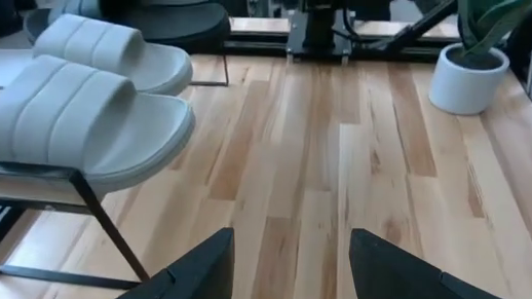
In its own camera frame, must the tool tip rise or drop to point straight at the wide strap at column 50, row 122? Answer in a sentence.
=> Head up to aim at the wide strap at column 50, row 122.
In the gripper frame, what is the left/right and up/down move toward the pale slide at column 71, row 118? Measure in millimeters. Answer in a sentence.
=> You'd go 150 millimetres to the left and 22 millimetres up.
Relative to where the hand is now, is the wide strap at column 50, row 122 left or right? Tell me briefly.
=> left
